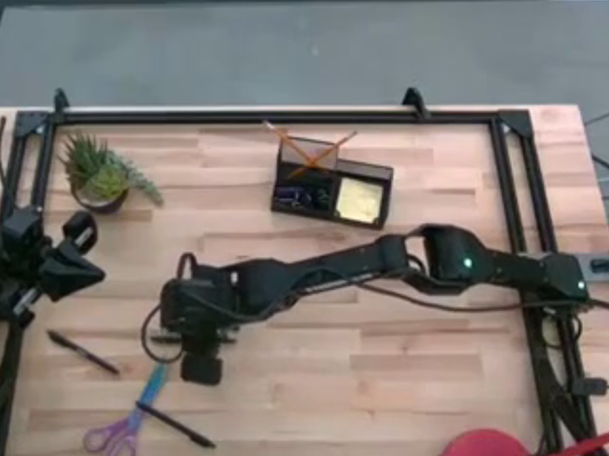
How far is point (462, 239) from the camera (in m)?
0.78
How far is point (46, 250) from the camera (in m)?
0.83
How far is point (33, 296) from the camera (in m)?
0.79
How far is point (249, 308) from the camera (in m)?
0.80
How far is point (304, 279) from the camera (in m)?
0.79
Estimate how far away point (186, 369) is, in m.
0.90
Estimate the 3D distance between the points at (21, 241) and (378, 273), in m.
0.45
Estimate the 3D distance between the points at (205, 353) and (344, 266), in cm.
28.8
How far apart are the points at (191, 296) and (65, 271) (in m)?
0.17
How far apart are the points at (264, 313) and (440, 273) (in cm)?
23.0
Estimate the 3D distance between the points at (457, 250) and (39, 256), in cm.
54.6
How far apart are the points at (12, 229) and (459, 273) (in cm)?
56.2
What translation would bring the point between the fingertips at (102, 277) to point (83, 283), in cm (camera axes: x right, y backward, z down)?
-2.6, -0.4, 0.8
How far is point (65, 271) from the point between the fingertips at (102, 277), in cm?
4.8
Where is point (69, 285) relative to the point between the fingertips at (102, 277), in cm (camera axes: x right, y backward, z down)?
-4.6, -1.2, 1.2
